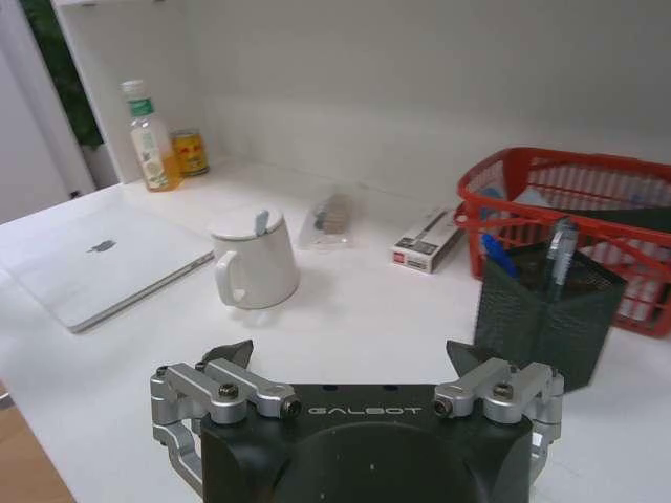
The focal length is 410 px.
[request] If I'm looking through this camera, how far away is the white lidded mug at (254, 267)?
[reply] ~0.443 m
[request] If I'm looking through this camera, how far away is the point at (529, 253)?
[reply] ~0.346 m
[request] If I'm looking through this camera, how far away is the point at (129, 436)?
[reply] ~0.341 m
